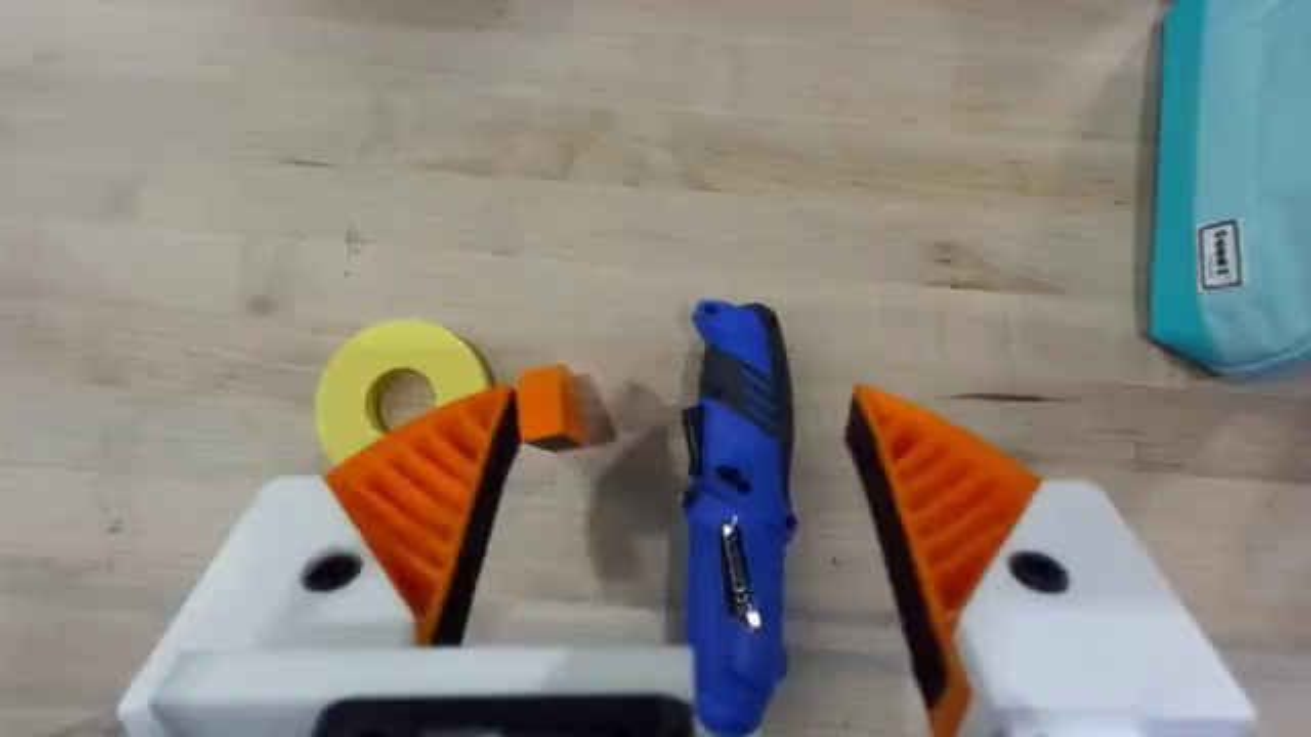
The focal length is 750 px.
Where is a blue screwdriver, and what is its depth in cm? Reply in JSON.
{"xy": [732, 510], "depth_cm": 35.1}
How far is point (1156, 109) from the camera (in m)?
0.428
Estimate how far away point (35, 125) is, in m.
0.434
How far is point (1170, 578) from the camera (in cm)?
38.3
